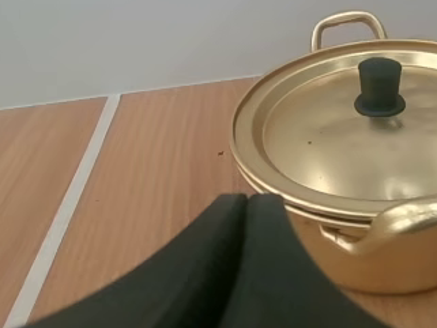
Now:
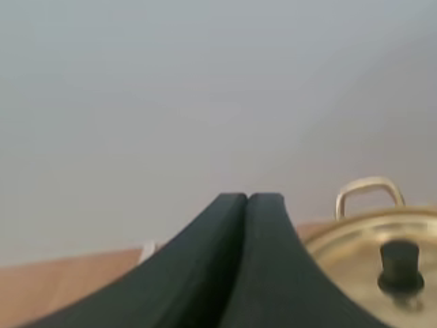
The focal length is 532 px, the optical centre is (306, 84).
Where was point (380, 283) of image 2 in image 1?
[357, 105]
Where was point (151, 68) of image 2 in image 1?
out of view
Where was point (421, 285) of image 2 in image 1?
[401, 106]
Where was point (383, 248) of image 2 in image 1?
[361, 66]
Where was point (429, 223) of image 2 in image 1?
[413, 54]
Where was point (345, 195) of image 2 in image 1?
[321, 27]
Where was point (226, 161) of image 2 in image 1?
[193, 2]
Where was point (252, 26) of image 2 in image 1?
out of view
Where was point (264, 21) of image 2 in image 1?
out of view
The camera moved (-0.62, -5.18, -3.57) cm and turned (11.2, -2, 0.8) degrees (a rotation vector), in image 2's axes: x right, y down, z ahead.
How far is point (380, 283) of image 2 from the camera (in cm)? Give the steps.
Match in image 1: (357, 105)
Lens distortion: small
With the camera's turn undone = (357, 105) rotated by (-11.2, 2, -0.8) degrees = (379, 211)
Parallax in y = 211 − 283 = -72 px
Pixels from centre = 211 − 84 = 127 px
Depth = (focal length × move down − pixels from centre × move ahead) / parallax = (532 × (-5.18) − 127 × (-3.57)) / (-72) = (-2755.76 − (-453.39)) / (-72) = -2302.37 / (-72) = 32.0 cm
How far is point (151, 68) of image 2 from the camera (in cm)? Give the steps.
Match in image 1: out of view, so can't triangulate
Estimated depth ≈ 47.4 cm
